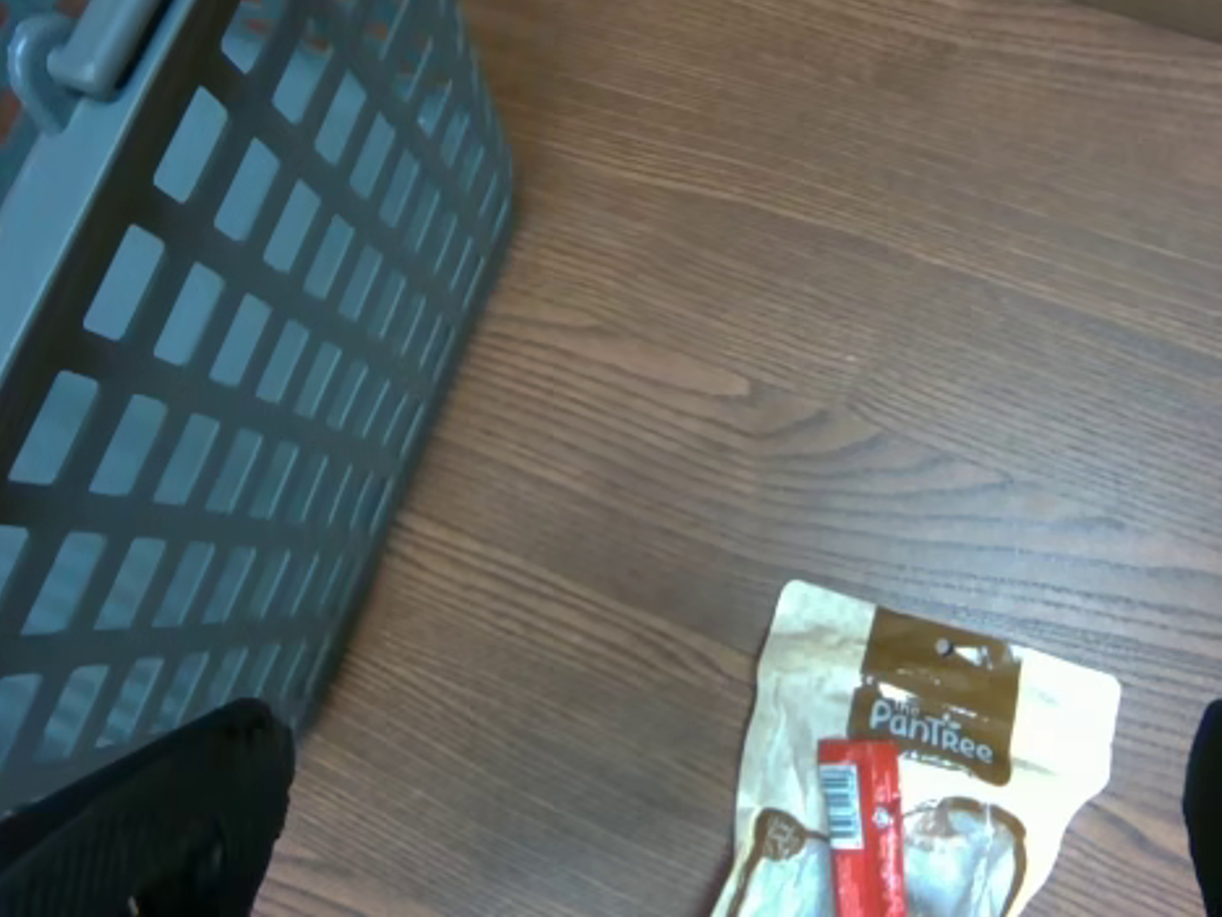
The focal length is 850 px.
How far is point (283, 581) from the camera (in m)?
0.317
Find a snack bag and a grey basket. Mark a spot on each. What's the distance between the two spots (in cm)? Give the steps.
Snack bag: pixel (933, 732), depth ≈ 36.1 cm
Grey basket: pixel (165, 408), depth ≈ 21.6 cm
Difference in the image plane ≈ 26.7 cm
Depth difference = 36.1 − 21.6 = 14.5 cm
Distance = √(difference in the image plane² + depth difference²) = √(26.7² + 14.5²) = 30.4 cm
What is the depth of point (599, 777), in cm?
39.0
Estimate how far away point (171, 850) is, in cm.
7.4
